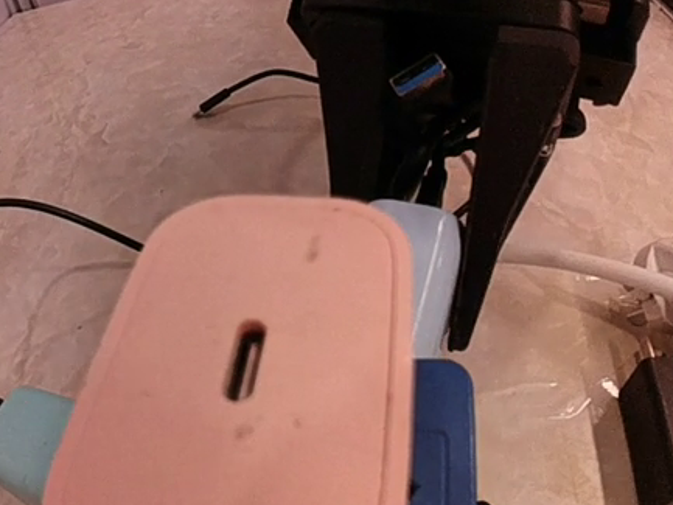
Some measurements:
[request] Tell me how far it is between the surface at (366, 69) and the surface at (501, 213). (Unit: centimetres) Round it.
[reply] 5 centimetres.
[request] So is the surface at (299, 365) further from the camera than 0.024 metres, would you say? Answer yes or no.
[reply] Yes.
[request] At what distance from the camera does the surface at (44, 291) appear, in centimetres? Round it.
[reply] 23 centimetres.
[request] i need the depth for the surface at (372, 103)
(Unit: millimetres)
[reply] 132 millimetres.
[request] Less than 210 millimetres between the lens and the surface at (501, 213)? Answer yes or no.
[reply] Yes.
